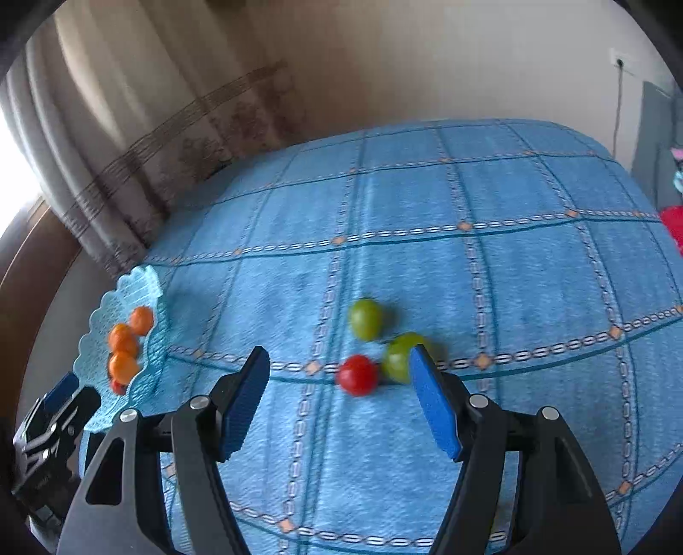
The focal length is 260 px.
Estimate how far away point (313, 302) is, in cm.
23.1
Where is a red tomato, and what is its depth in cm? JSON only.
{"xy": [357, 375], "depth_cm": 15.9}
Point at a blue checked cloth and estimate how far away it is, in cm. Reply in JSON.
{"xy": [469, 265], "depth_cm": 20.3}
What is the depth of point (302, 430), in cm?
16.6
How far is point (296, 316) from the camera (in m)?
0.23
